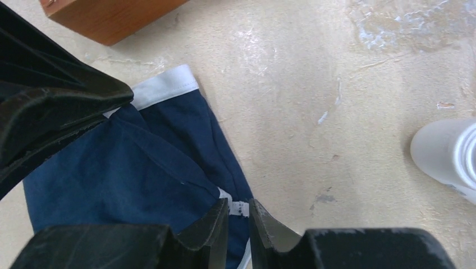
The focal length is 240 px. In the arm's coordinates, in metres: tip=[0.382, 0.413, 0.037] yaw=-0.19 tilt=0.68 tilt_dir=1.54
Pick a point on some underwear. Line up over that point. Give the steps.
Underwear: pixel (129, 168)
Going straight down, the gripper lands at: (242, 189)
Offset right in the picture: about -0.078 m
Offset up in the picture: about 0.014 m
Picture right, in the arm's axes = (cos(yaw), sin(yaw)) = (cos(-0.19), sin(-0.19)) = (0.982, -0.189)
Picture up, in the arm's axes = (-sin(yaw), cos(yaw)) = (0.189, 0.982)
Move = offset right * picture right + offset up * picture up = -0.078 * (0.982, -0.189) + 0.014 * (0.189, 0.982) = (-0.074, 0.028) m
Goal = tip + move = (0.382, 0.413) + (-0.074, 0.028) = (0.308, 0.441) m
Length of the move = sqrt((-0.074)^2 + 0.028^2) = 0.079 m
Already lined up (within 0.02 m)? 0.079 >= 0.02, so no
